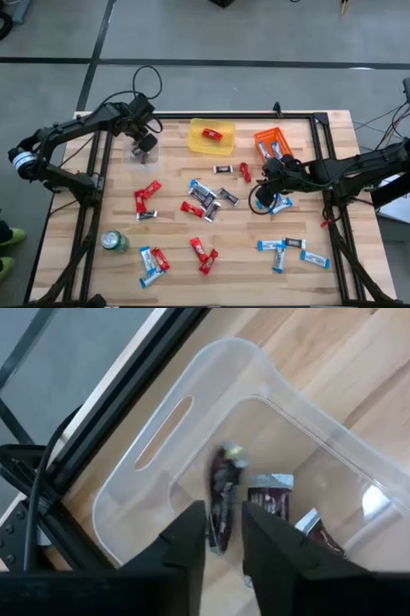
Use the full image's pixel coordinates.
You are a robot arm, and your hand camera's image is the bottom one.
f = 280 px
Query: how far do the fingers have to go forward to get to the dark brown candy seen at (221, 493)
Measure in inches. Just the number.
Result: 3.1
